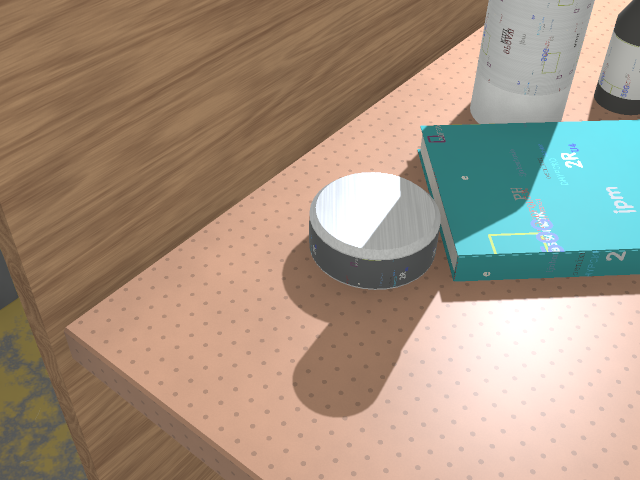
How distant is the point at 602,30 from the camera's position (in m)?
0.74

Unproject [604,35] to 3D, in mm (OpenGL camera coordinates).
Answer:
(278, 200, -737)

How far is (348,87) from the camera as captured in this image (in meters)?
0.59

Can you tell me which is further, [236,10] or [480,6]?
[480,6]

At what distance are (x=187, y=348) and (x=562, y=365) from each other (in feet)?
0.72

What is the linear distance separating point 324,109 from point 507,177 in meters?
0.15

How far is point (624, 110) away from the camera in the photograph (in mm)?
632

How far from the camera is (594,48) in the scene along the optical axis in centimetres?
71.8

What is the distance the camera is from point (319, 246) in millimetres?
478

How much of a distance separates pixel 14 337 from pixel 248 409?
3.739ft

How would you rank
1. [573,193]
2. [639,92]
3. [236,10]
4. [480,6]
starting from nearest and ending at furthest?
1. [236,10]
2. [573,193]
3. [639,92]
4. [480,6]

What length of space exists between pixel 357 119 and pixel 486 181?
0.462 ft

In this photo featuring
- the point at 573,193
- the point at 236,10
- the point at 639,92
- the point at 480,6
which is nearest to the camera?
the point at 236,10

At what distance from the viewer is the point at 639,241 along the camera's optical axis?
1.592 ft

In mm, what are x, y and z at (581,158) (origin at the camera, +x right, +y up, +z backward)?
(191, 59, -550)

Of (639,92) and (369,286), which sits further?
(639,92)

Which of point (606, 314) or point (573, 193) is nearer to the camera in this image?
point (606, 314)

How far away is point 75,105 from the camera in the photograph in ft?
1.27

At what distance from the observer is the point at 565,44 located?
55.4 centimetres

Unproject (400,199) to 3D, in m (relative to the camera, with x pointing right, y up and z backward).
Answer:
(0.053, 0.027, -0.494)

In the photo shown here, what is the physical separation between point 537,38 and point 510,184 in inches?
4.44

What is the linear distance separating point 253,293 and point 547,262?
0.619ft

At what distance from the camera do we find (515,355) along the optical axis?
1.459 feet
